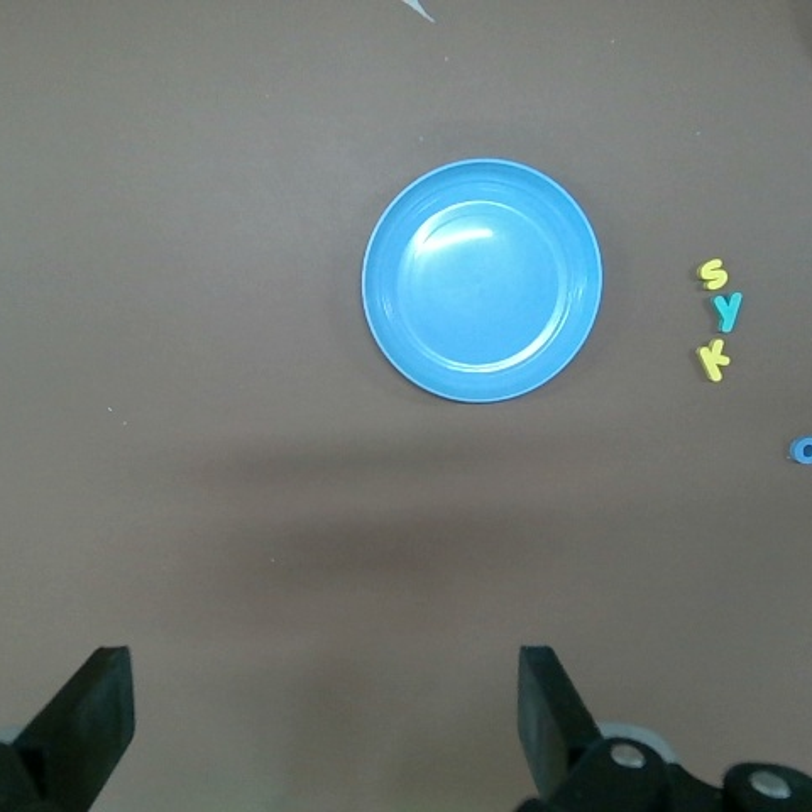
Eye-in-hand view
The width of the blue plate @ (x=484, y=279) is 19.9 cm.
The z-distance from the camera to the blue plate @ (x=484, y=279) is 55.7 cm.
